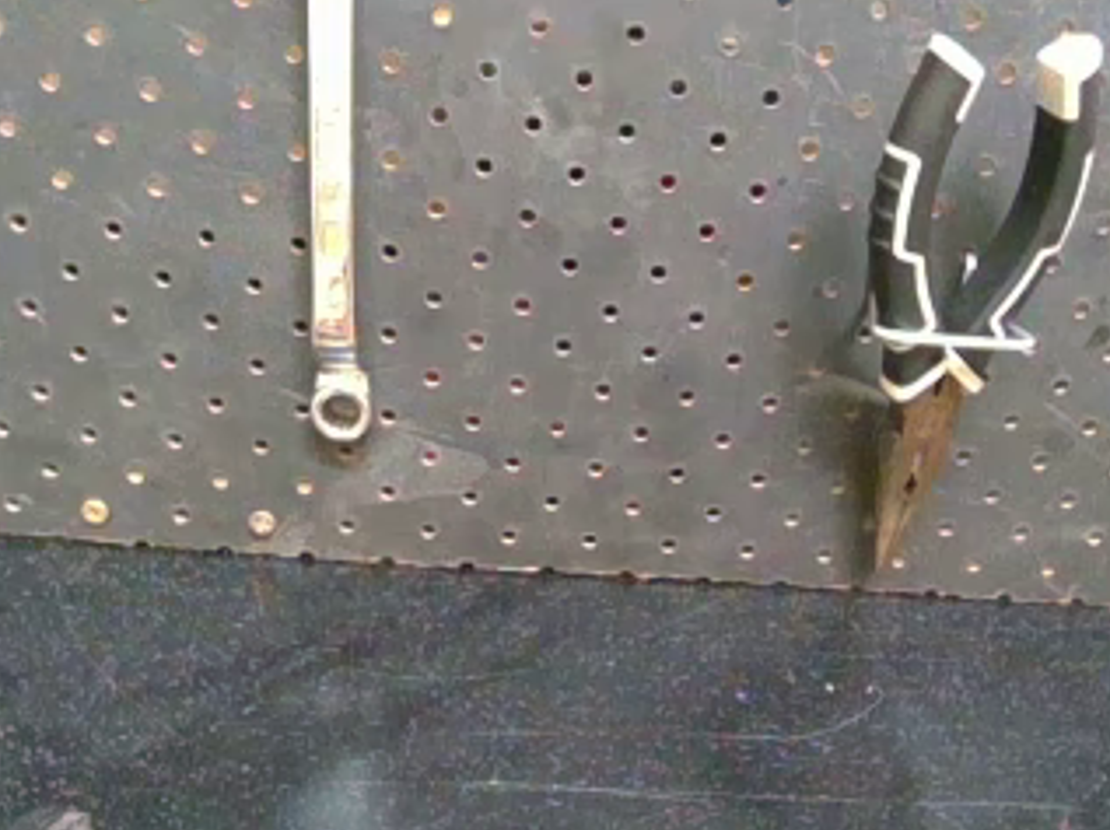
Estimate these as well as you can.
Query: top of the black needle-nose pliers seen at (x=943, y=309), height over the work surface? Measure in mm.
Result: 182 millimetres.
